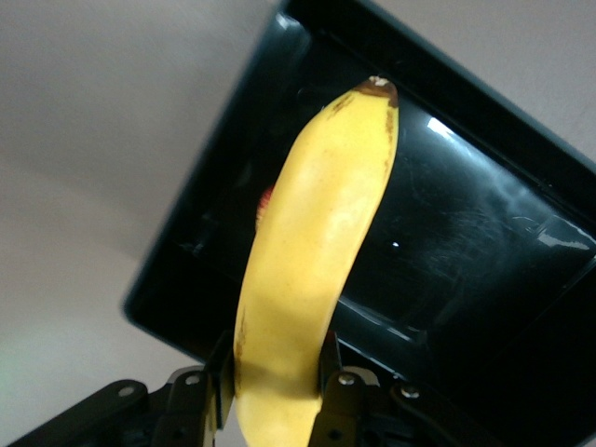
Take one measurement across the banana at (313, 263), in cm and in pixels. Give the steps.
Physical span: about 3.5 cm
Opposite edges: (253, 245), (348, 274)
Apparent span = sqrt((348 - 253)^2 + (274 - 245)^2) = 99 px
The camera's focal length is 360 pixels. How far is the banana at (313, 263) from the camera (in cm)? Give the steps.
Depth = focal length * physical span / apparent span = 360 * 3.5 / 99 = 12.7 cm
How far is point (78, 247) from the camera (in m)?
0.345
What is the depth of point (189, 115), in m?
0.291
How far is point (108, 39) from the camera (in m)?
0.277
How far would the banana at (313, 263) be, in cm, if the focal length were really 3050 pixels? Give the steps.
Depth = focal length * physical span / apparent span = 3050 * 3.5 / 99 = 107.8 cm
